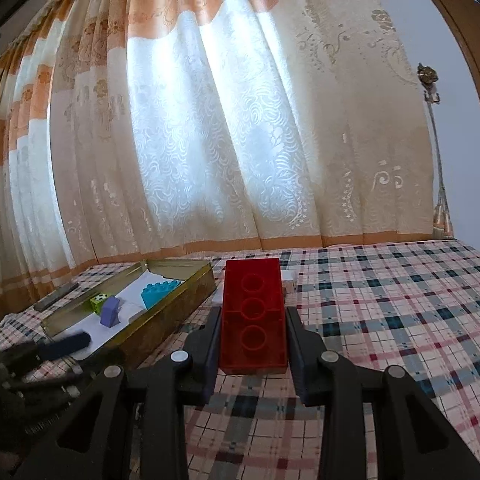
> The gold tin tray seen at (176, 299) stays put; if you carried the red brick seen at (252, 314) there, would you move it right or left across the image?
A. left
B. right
A. left
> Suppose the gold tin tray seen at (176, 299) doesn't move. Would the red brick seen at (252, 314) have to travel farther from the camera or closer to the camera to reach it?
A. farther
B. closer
A. farther
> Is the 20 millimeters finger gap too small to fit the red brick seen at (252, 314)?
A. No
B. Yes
B. Yes
